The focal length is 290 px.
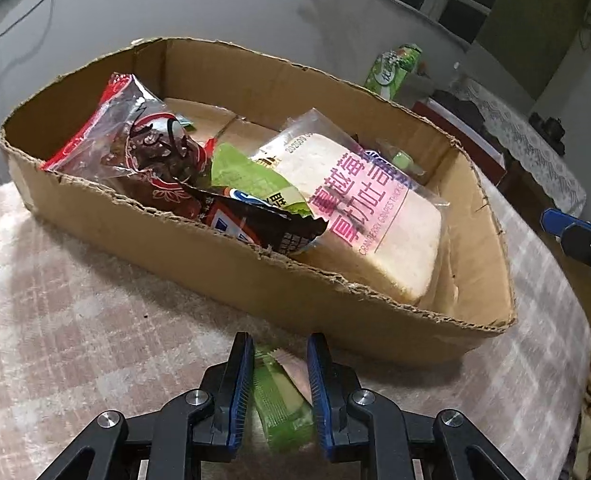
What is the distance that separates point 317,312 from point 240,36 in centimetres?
60.7

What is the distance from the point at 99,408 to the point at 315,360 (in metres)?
0.09

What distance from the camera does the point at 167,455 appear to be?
4.9 centimetres

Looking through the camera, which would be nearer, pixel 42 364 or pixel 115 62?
pixel 42 364

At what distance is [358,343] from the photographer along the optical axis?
119 millimetres

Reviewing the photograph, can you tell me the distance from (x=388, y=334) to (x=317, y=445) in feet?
0.19

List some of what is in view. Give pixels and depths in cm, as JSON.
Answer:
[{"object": "low cardboard box", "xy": [171, 255], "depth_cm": 9.7}, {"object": "pink-labelled bread pack", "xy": [362, 217], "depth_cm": 13.5}, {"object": "small green snack packet", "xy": [284, 408], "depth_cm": 10.4}, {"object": "red bag", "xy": [133, 140], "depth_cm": 8.4}, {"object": "dark chocolate wrapper", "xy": [257, 226], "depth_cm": 7.9}]

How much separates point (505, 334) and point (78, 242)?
11.34 inches

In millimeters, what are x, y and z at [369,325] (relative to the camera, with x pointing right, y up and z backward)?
(26, -30, -97)

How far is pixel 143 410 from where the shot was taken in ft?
0.30

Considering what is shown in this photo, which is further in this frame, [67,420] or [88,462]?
[67,420]

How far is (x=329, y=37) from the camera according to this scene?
59.7 cm

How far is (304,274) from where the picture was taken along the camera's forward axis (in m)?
0.08

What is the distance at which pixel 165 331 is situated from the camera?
115 mm

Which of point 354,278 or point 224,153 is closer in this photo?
point 224,153

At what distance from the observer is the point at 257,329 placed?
13.0 cm

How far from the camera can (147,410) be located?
9.2 cm

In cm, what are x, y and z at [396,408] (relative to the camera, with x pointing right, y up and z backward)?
(2.9, -4.6, -6.9)
